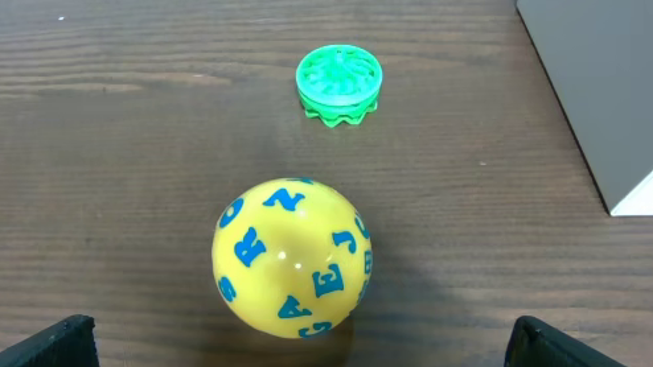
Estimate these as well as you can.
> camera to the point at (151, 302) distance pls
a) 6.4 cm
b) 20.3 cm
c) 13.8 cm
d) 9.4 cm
b) 20.3 cm
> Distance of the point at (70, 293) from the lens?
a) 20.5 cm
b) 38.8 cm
a) 20.5 cm
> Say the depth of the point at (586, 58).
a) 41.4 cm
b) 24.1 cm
b) 24.1 cm
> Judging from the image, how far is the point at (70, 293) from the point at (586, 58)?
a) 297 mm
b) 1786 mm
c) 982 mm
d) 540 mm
a) 297 mm
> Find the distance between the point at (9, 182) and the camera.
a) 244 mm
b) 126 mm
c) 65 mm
a) 244 mm
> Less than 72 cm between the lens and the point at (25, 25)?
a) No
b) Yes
b) Yes
